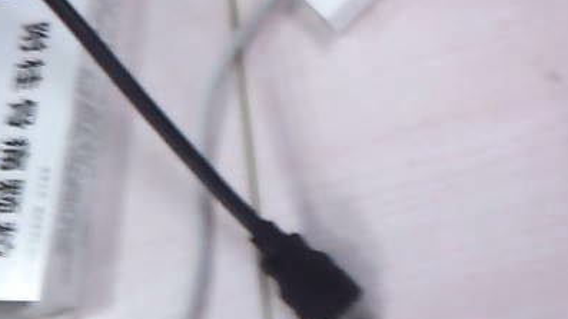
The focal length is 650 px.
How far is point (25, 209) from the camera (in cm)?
24.7
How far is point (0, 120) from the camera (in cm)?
26.7
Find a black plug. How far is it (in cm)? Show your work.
Position in the image: (321, 293)
Edge pixels: (289, 305), (332, 262)
Apparent size = √((332 - 289)² + (305 - 262)²) = 61 px
True size ≈ 1.9 cm
Distance = focal length × true size / apparent size = 650 × 1.9 / 61 = 20.2 cm
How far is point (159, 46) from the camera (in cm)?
27.0
